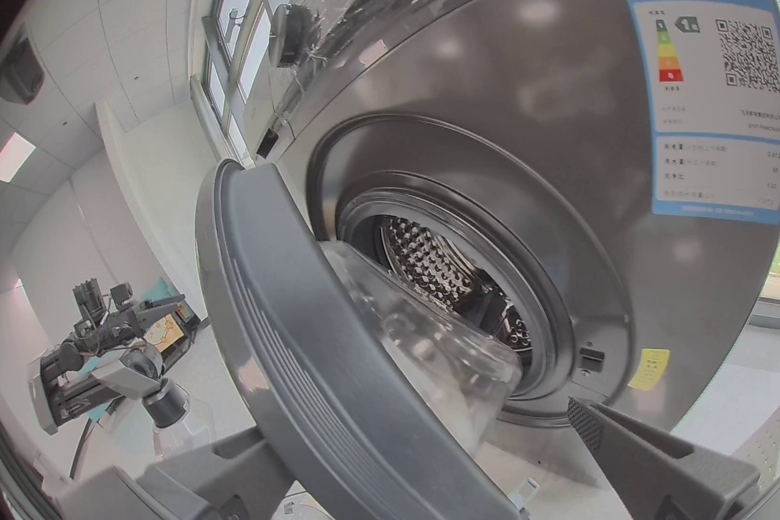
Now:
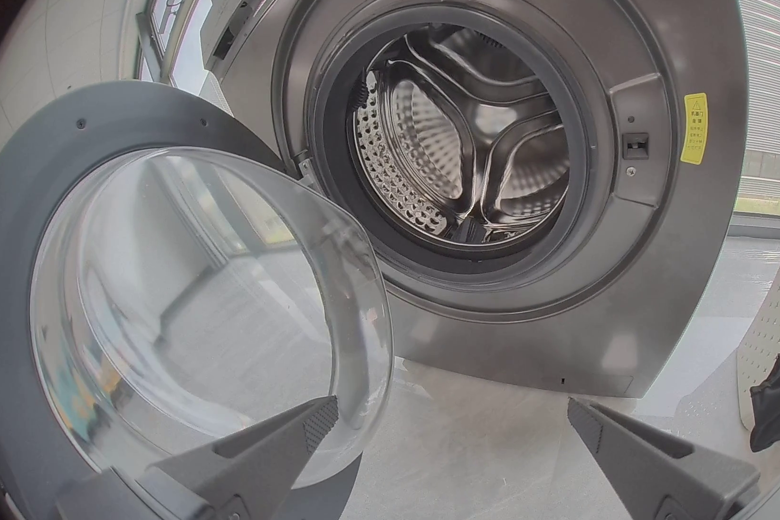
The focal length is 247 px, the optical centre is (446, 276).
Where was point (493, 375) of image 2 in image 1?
[487, 436]
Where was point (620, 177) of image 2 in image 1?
[576, 373]
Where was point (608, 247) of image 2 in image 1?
[567, 403]
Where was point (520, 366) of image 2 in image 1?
[506, 439]
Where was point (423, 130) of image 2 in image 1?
hidden
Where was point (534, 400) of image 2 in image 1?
[517, 465]
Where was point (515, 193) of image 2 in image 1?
hidden
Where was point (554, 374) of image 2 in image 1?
[533, 454]
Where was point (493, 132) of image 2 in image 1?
hidden
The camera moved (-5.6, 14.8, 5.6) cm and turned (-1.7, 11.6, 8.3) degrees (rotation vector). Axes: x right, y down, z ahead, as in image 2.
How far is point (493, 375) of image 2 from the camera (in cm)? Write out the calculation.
Match in image 1: (487, 436)
Lens distortion: too large to triangulate
Estimated depth ≈ 49.2 cm
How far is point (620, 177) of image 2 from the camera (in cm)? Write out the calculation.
Match in image 1: (576, 373)
Lens distortion: too large to triangulate
Estimated depth ≈ 17.1 cm
